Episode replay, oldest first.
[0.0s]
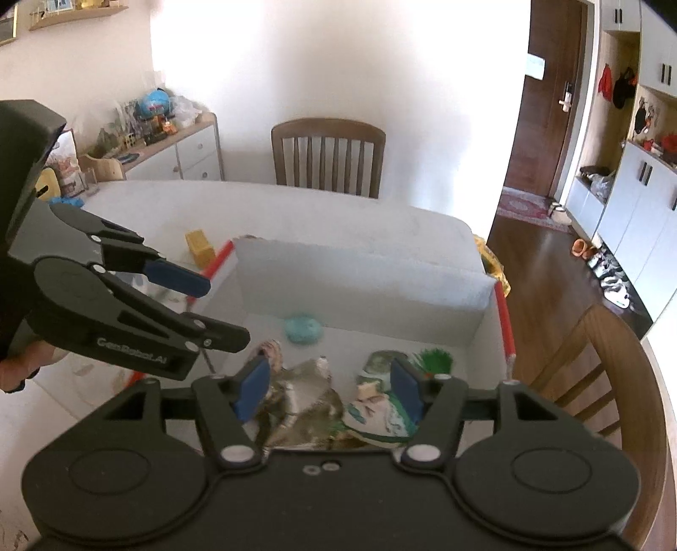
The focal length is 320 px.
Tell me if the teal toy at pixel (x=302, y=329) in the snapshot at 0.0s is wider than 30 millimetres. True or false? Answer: True
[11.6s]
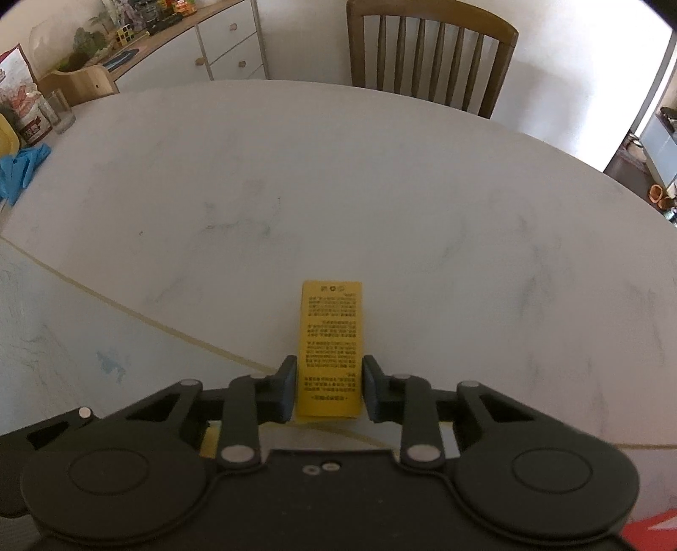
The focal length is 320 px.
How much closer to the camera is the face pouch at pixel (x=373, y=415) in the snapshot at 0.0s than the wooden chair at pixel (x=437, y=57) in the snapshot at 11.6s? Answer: 436 millimetres
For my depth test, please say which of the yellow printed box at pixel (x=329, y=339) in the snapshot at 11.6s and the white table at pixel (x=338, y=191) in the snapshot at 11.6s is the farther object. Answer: The white table
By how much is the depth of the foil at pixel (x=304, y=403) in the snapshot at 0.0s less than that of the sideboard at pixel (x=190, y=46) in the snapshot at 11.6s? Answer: 286 millimetres
